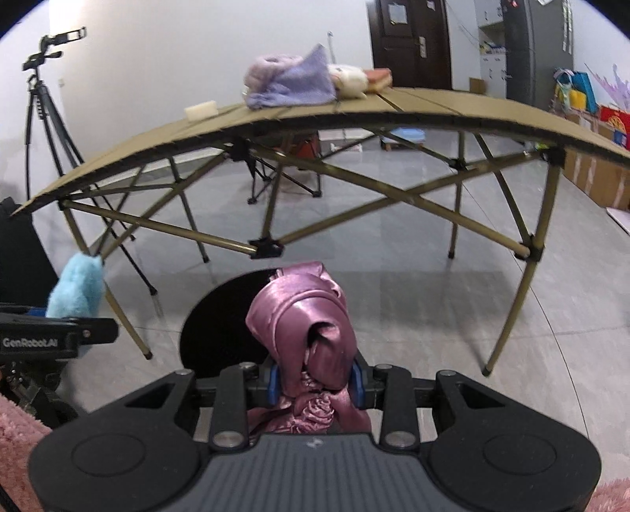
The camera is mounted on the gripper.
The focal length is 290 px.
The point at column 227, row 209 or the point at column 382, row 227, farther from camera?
The point at column 227, row 209
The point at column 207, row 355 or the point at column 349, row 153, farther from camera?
The point at column 349, row 153
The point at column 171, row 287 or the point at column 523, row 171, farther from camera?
The point at column 523, row 171
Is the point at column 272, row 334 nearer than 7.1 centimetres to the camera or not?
No
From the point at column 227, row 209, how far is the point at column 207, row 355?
104.7 centimetres
